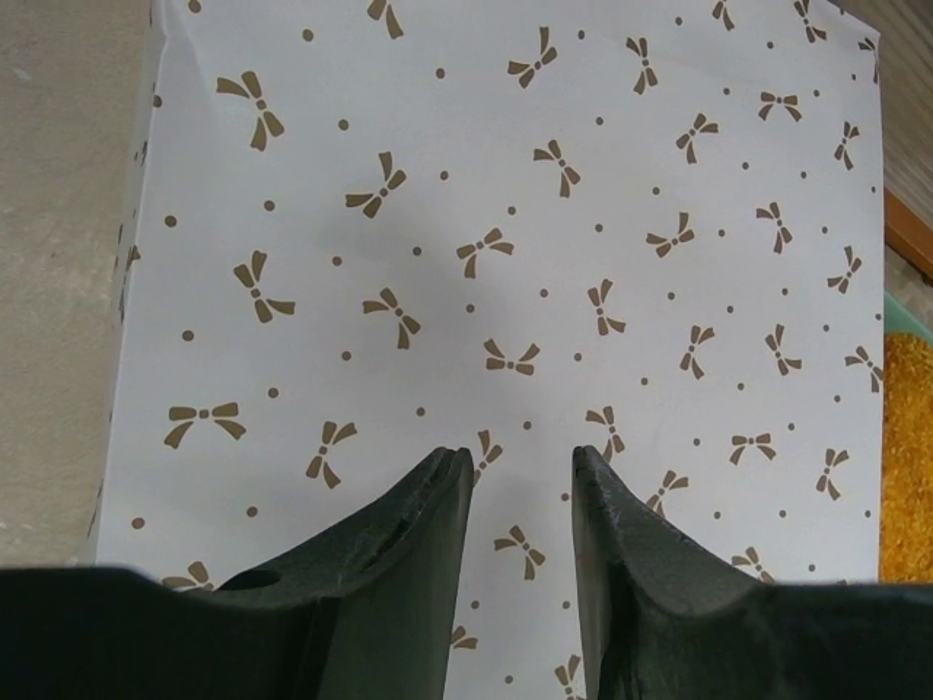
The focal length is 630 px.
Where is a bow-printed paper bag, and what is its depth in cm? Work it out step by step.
Position in the image: (500, 234)
Edges: (120, 349), (879, 349)
Apparent size = 879 - 120 = 759 px
Real size ~ 23.6 cm
Depth = focal length * real size / apparent size = 630 * 23.6 / 759 = 19.6 cm
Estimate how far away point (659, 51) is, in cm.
20.2
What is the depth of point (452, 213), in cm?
18.0
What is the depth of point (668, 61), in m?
0.20
